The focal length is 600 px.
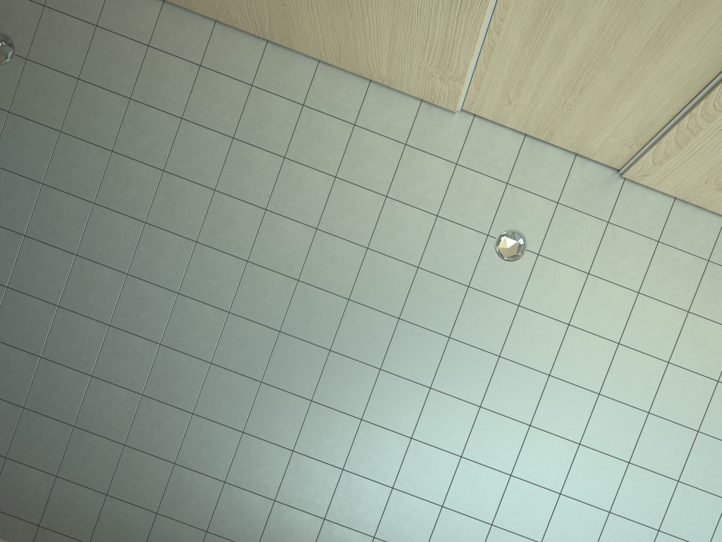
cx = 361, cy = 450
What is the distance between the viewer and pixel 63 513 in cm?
364

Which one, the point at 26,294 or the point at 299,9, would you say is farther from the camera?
the point at 26,294

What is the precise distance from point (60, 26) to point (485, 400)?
3.33 meters

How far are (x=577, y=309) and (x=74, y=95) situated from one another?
127 inches

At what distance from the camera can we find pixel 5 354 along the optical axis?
3597 mm

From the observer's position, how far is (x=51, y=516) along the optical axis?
3.64 m

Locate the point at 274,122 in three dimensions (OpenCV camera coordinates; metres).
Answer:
(-0.51, -1.94, 3.54)

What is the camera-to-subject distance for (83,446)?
11.9 feet

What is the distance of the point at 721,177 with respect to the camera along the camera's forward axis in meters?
3.21

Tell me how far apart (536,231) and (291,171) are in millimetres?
1502

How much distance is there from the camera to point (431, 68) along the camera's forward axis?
321 cm

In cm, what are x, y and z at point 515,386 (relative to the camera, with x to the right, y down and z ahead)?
(93, -39, 362)

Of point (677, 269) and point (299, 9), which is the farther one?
point (677, 269)

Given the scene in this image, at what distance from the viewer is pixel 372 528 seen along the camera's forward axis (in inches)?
144

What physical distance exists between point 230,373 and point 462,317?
1430 mm

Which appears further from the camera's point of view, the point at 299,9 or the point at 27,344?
the point at 27,344

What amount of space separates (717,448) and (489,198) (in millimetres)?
2040

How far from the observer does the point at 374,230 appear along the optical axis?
3571 mm

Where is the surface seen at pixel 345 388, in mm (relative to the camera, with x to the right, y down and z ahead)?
(-96, -373, 3612)

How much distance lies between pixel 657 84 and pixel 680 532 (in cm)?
243

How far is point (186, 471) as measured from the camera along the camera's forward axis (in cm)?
363
